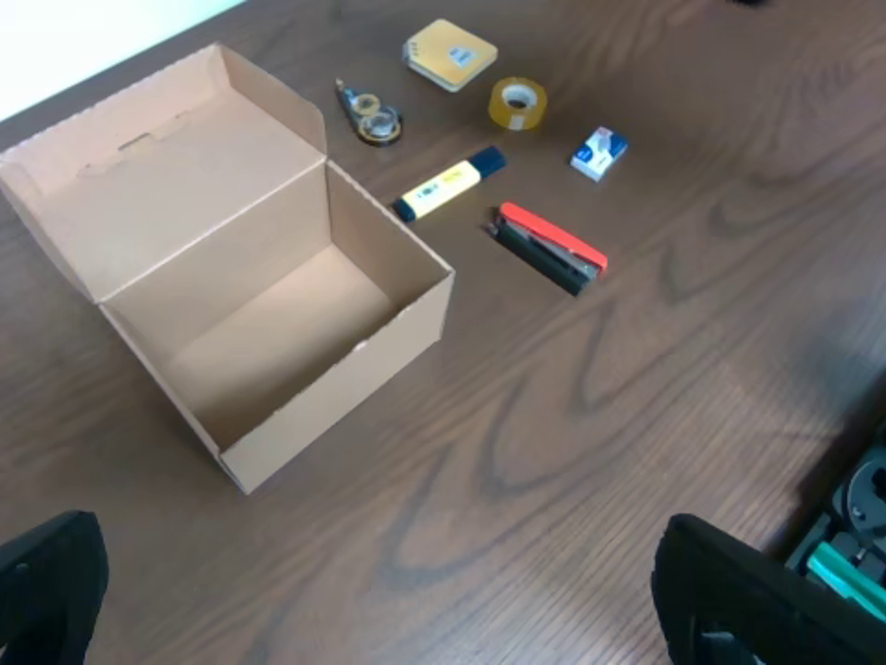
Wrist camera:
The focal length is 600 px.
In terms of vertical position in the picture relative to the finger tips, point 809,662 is further down.
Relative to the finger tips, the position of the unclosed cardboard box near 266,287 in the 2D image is higher.
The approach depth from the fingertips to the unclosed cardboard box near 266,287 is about 39.8 centimeters.
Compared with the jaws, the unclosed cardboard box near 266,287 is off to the left.
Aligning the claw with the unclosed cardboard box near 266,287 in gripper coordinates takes 9.2 centimeters to the left and 11.5 centimeters down.
